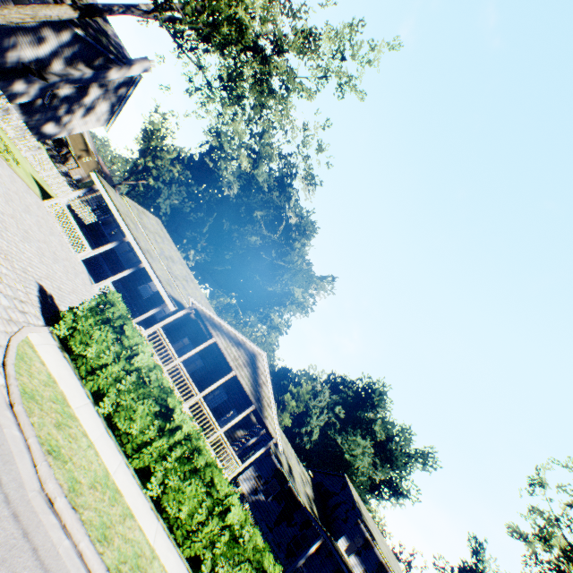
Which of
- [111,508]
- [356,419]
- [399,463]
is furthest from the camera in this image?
[356,419]

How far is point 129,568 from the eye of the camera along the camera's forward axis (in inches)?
195

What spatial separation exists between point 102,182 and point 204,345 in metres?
12.3

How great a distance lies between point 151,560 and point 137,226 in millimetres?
20775

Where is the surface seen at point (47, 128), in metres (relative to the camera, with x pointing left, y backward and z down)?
(21.91, -26.31, -14.51)

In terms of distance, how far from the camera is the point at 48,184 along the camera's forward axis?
23672 millimetres

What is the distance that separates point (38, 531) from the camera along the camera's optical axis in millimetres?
3801

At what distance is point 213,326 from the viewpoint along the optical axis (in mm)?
18656

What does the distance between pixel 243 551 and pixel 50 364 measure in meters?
7.05

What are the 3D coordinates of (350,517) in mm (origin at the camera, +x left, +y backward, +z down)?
(-6008, -26891, 21639)

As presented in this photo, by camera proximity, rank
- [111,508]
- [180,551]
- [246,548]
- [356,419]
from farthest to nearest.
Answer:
[356,419], [246,548], [180,551], [111,508]

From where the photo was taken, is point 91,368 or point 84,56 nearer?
point 91,368

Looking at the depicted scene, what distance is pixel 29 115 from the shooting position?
959 inches

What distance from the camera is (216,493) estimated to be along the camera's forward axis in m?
7.88

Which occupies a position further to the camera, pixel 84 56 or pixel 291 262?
pixel 291 262

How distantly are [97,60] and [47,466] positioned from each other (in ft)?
101

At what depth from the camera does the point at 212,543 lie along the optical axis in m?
7.78

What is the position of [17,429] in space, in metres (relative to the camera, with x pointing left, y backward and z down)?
(4.16, -4.43, 2.21)

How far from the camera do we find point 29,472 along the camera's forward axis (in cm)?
419

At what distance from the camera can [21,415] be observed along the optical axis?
457cm

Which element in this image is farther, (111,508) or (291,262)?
(291,262)

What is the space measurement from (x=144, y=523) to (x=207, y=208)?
52.9 m

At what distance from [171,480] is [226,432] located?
14.9 metres
